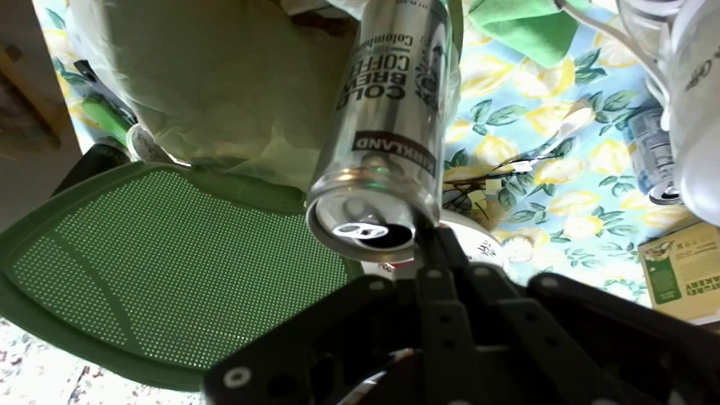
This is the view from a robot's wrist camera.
### Which of the can @ (388, 113) and pixel (293, 50) is the camera farther from?
pixel (293, 50)

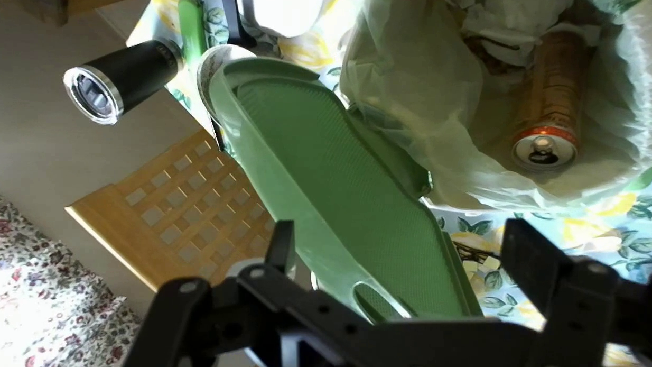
### Which of the lid @ (336, 176) and the can @ (549, 103) is the camera farther from?
the can

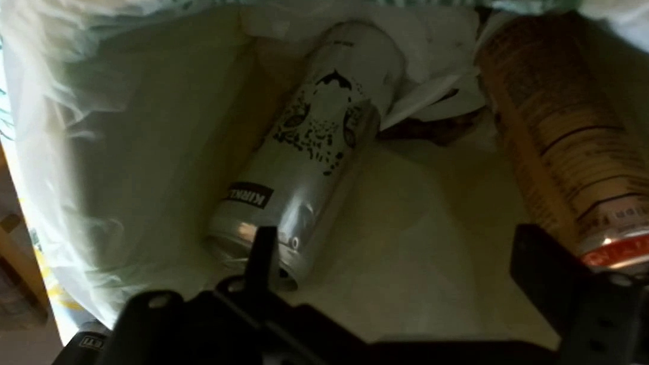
### Which of pixel (147, 287) and the silver can @ (313, 154) is the camera farther from?
the silver can @ (313, 154)

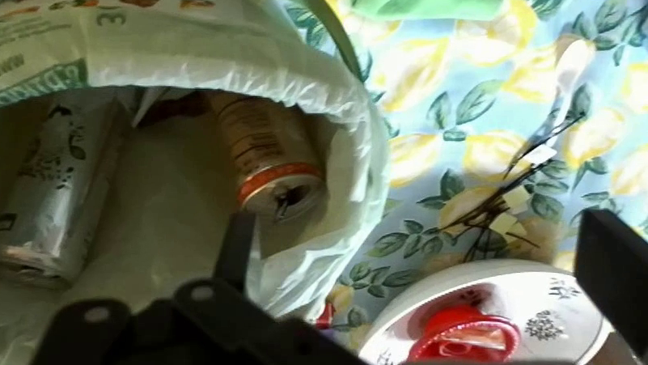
### Which of the silver can @ (60, 186) and pixel (294, 360) is the camera farther from?
the silver can @ (60, 186)

